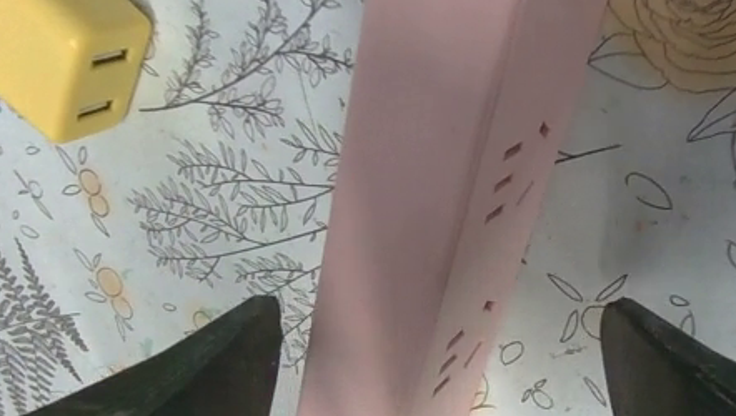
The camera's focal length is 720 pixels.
Measure the straight-line distance from the spot at 253,2 to the spot at 39,100. I need it in mm. Number only.

65

Which has the larger distance to the camera, the spot at 543,108 or the spot at 250,267?

spot at 250,267

Identify whichever of the spot at 433,307 and the spot at 253,2 lies farther from the camera.

spot at 253,2

